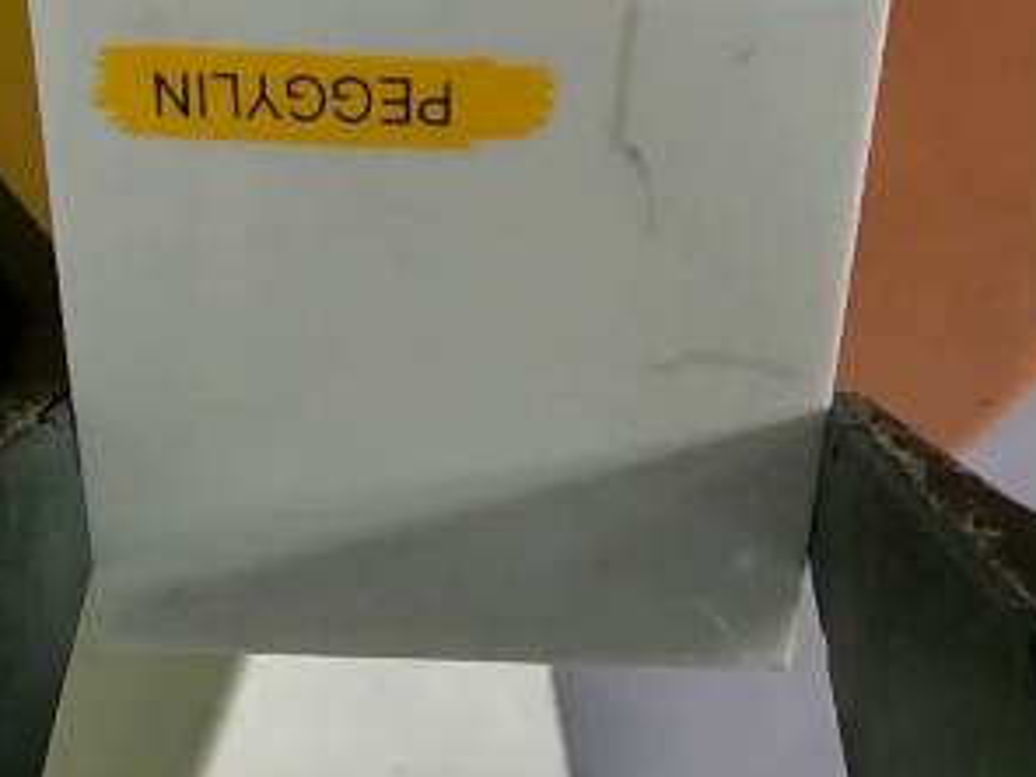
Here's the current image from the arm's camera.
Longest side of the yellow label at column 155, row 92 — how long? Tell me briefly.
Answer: About 1.6 inches, I think.
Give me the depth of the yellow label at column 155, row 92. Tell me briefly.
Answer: I'd estimate 4.8 inches.
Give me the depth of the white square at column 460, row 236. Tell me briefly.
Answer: About 5.0 inches.
